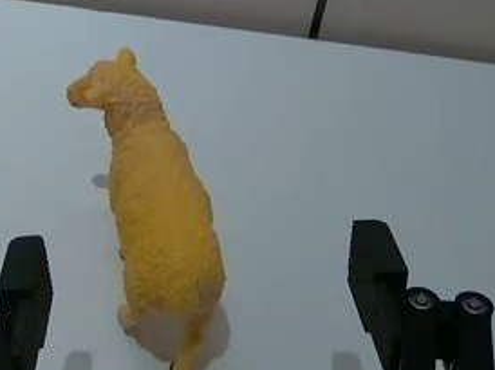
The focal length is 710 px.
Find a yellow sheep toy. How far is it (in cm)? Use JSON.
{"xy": [158, 217], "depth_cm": 19.4}
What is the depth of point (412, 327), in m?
0.15
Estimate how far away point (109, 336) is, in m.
0.23
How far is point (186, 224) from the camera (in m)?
0.19
